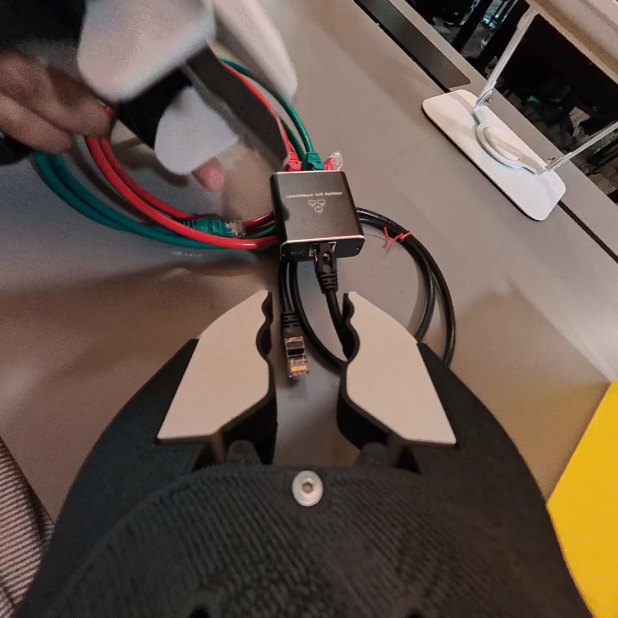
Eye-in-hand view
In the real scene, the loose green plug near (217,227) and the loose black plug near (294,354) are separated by 9.5 centimetres, point to point.
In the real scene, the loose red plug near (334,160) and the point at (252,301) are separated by 16.2 centimetres, point to point.
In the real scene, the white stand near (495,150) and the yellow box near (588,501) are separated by 39.8 centimetres, point to point.
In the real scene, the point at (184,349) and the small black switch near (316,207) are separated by 11.7 centimetres, point to point.
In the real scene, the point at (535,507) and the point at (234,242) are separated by 16.4 centimetres, point to point.
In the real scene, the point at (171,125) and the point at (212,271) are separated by 8.0 centimetres, point to point.
